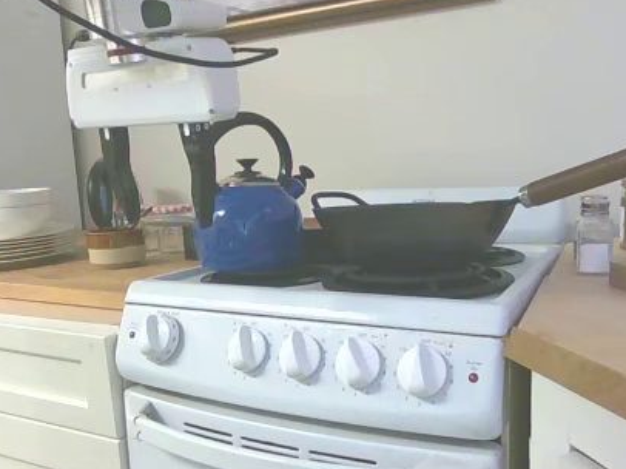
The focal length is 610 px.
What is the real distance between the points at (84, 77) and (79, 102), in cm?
2.5
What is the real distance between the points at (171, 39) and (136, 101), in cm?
8.0
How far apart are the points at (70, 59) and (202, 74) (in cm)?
17.6
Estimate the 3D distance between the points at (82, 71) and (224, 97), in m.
0.17
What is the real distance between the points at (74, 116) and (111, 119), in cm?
5.4
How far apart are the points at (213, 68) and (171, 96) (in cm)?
5.4
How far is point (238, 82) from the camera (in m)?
0.55
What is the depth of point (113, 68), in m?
0.58
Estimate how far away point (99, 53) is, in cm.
58.2
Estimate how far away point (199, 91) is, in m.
0.53
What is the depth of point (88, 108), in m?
0.61
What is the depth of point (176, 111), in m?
0.55
